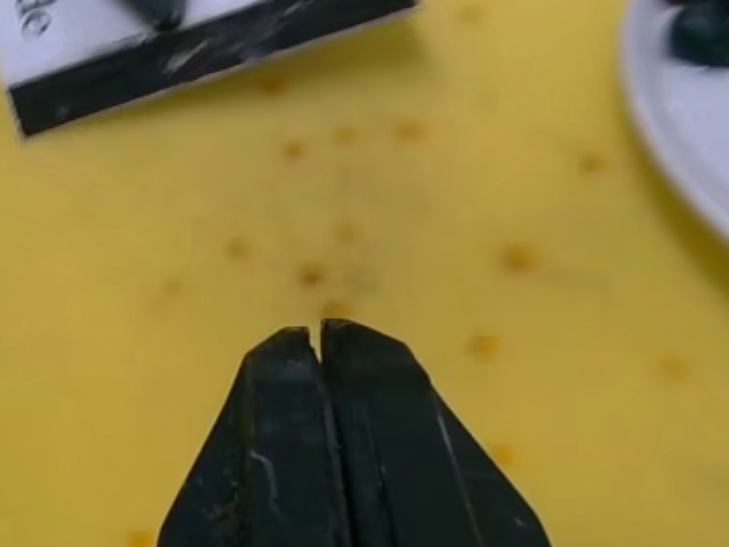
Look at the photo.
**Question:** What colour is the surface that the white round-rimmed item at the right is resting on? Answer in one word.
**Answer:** Yellow

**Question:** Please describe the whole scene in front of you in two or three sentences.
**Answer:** Your dark gripper fingers point in from the bottom, close together, over a yellow surface dotted with orange-brown spots. At the top left is part of a white object with a black edge, and at the right is part of a white plate with something dark on it. The view is somewhat blurry.

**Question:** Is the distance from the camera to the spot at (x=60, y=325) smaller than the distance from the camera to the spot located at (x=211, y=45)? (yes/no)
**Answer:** Yes

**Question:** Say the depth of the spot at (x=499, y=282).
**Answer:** 14.1 centimetres

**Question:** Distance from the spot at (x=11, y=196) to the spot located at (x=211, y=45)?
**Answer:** 4.8 centimetres

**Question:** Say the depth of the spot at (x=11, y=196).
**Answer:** 14.1 centimetres

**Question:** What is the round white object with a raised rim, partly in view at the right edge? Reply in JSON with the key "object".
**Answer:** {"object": "plate"}

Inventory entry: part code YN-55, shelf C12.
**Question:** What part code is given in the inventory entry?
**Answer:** The part code is YN-55.

